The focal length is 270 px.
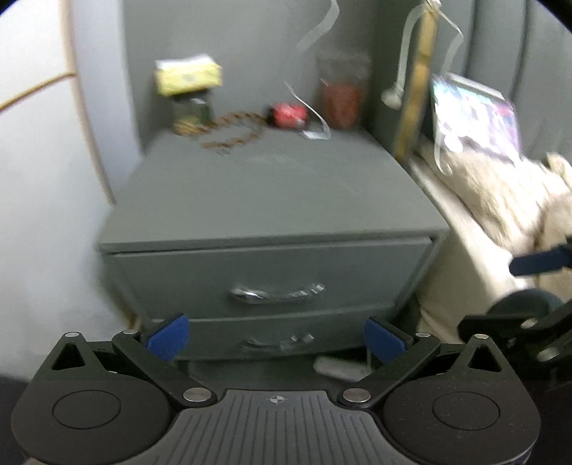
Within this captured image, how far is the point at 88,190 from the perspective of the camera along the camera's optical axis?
0.474 metres

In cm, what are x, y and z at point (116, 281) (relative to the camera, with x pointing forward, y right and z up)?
(37.3, -23.8, -4.0)

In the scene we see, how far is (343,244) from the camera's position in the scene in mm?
369

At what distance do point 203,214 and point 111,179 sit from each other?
39.1 centimetres

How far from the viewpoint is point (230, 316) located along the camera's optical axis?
0.474 m

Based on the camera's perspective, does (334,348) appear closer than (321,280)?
No

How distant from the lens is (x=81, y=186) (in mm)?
447

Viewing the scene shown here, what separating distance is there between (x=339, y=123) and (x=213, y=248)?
441 mm

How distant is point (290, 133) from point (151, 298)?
420 mm

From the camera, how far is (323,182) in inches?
15.96

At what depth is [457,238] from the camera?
1.250 ft

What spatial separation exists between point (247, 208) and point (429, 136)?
0.419m

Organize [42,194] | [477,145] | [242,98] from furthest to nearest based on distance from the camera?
[242,98]
[477,145]
[42,194]

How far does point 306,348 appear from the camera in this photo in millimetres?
634

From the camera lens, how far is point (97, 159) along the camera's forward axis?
0.498m

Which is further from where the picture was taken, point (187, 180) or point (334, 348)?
point (334, 348)

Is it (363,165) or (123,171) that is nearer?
(363,165)

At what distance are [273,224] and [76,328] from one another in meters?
0.421

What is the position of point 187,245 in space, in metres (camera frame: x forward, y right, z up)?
(0.337, -0.107, 0.012)

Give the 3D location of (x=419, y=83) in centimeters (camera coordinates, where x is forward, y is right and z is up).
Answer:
(37.8, 27.5, 31.9)

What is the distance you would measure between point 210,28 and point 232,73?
0.133 m

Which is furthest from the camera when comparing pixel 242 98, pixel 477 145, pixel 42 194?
pixel 242 98

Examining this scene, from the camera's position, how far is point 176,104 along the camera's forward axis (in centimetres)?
51.0
